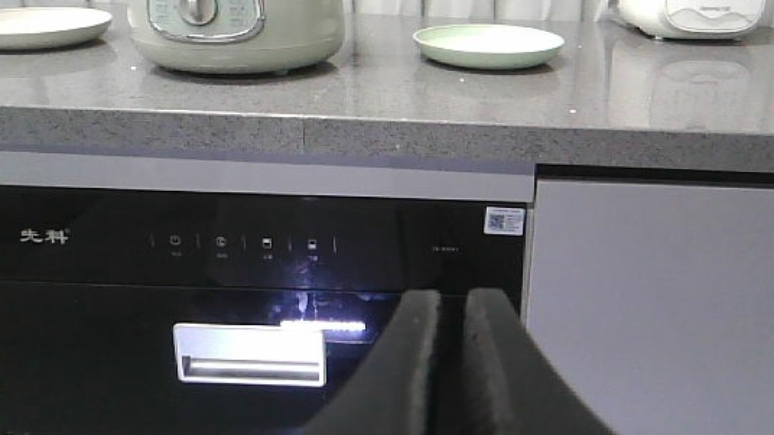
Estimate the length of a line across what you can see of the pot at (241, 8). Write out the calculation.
True size ≈ 23.1 cm
Endpoints: (128, 4), (342, 12)
Apparent size = √((342 - 128)² + (12 - 4)²) = 214 px
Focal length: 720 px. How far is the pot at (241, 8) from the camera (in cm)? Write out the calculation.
Depth = focal length · true size / apparent size = 720 · 23.1 / 214 = 77.7 cm
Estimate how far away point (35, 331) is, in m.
0.79
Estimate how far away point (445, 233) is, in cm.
74.2
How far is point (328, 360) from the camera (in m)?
0.79
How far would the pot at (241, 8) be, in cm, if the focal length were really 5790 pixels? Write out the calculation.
Depth = focal length · true size / apparent size = 5790 · 23.1 / 214 = 625.0 cm
